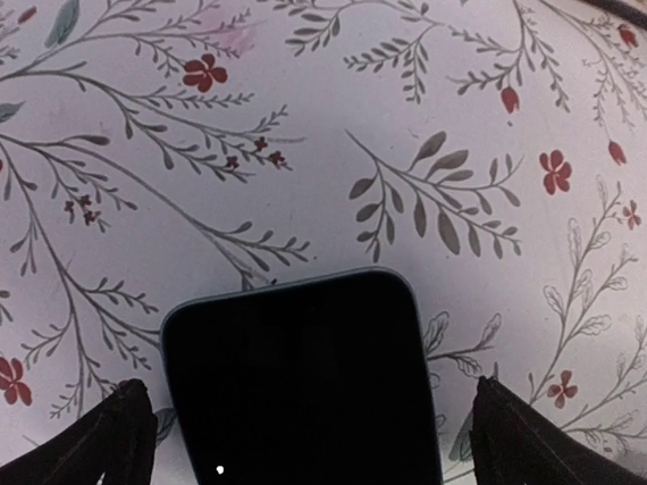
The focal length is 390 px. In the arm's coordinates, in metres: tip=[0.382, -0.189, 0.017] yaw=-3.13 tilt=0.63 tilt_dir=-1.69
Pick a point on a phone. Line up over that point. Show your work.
Phone: pixel (299, 381)
Going straight down, the gripper lands at: (312, 402)
Gap right in the image ≈ -0.004 m
Gap up in the image ≈ 0.007 m
Image right, in the arm's axes = (cos(yaw), sin(yaw)) = (cos(-3.13), sin(-3.13)) = (-1.000, -0.012)
Image up, in the arm's axes = (-sin(yaw), cos(yaw)) = (0.012, -1.000)
Move = gap right × image right + gap up × image up = -0.004 × (-1.000, -0.012) + 0.007 × (0.012, -1.000) = (0.004, -0.007) m
Target = tip + move = (0.382, -0.189) + (0.004, -0.007) = (0.386, -0.196) m
Length of the move = √(0.004² + (-0.007)²) = 0.008 m
Lined up before moving (within 0.02 m)? 0.008 < 0.02, so yes
